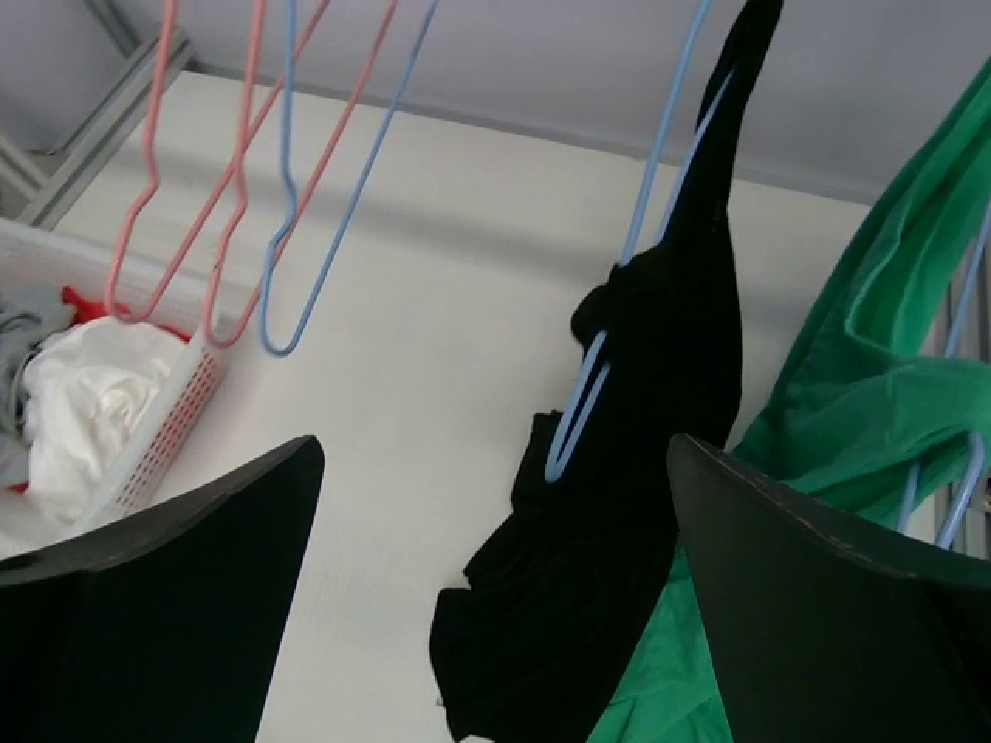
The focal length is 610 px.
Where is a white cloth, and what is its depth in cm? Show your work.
Location: (95, 378)
Edge pixels: (29, 478), (127, 324)
Size in pixels = √((127 − 29)² + (478 − 324)²) = 183 px
Actual size ≈ 15.6 cm
Distance = focal length × actual size ÷ size in pixels = 610 × 15.6 ÷ 183 = 52.0 cm
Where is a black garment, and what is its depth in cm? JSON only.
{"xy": [531, 649], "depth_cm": 47.7}
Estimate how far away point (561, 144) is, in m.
0.73
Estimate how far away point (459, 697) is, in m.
0.48
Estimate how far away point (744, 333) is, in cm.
60.6
